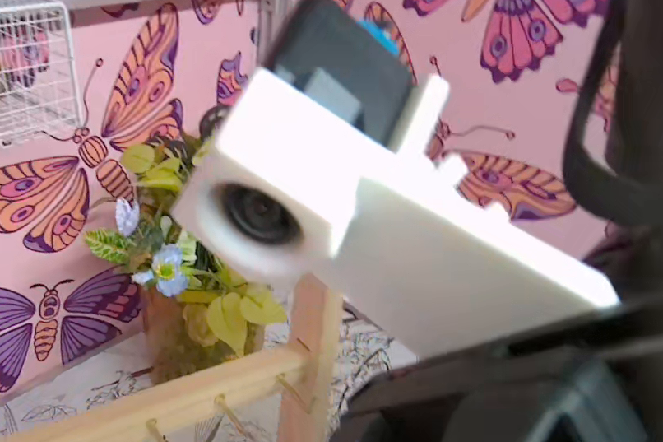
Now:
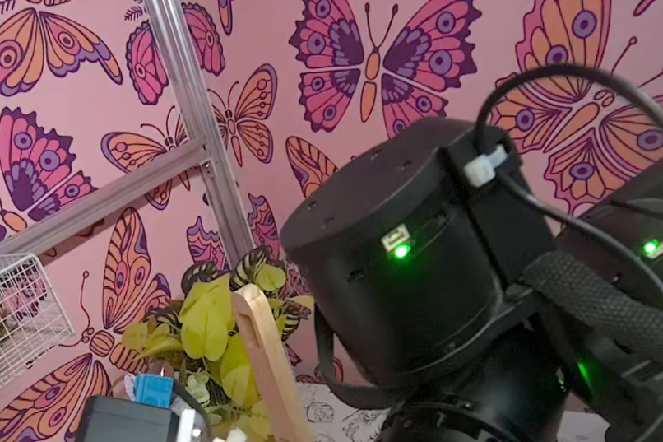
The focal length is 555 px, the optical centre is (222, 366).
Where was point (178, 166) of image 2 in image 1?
out of view
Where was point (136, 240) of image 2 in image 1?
[166, 48]
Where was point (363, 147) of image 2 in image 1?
[448, 55]
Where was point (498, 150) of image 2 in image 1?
moved
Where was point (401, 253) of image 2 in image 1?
moved
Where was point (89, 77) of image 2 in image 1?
out of view
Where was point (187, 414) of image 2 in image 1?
moved
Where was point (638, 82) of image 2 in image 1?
out of view
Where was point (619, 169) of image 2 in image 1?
out of view
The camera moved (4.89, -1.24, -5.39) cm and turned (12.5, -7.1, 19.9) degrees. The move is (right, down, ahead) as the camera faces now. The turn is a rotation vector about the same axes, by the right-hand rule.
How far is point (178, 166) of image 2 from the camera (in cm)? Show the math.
In image 1: out of view, so can't triangulate
Estimated depth ≈ 82.2 cm
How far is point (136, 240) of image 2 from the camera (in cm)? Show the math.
In image 1: (166, 48)
Lens distortion: small, but non-square pixels can throw off triangulation
Estimated depth ≈ 80.8 cm
